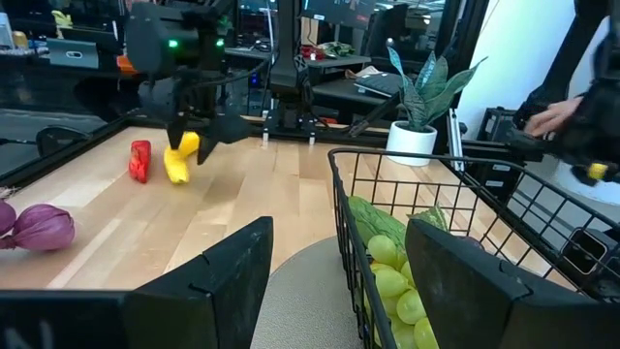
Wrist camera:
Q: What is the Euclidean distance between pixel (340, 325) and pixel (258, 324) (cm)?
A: They're about 8.3cm apart.
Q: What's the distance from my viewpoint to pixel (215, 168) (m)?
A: Roughly 0.652m.
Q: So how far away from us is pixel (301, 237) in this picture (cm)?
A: Depth: 45.7cm.
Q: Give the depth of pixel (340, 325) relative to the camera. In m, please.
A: About 0.320m.
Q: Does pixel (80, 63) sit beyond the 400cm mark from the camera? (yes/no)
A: no
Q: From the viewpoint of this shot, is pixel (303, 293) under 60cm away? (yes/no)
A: yes
